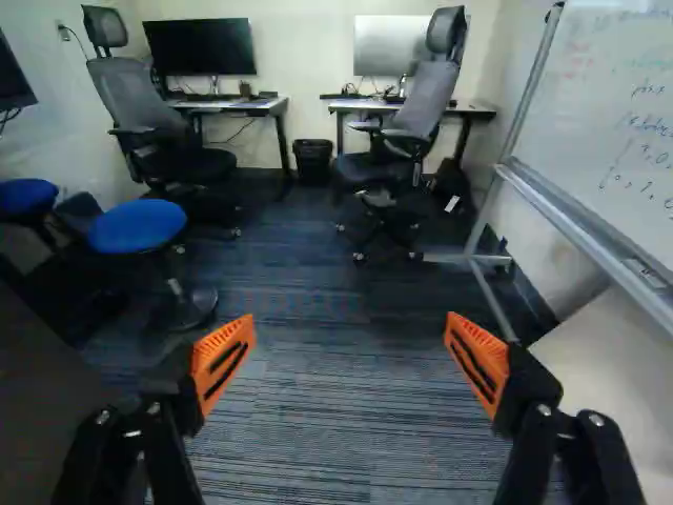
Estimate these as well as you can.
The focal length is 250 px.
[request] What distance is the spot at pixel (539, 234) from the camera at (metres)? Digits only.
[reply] 1.34
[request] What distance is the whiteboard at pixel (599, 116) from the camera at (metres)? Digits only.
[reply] 0.70
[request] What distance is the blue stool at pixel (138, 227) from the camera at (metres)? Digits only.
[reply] 0.92
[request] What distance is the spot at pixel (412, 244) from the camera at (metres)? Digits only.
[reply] 1.78
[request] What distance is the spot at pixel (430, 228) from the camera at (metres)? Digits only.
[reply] 1.99
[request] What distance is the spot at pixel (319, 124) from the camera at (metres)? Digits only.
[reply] 2.39
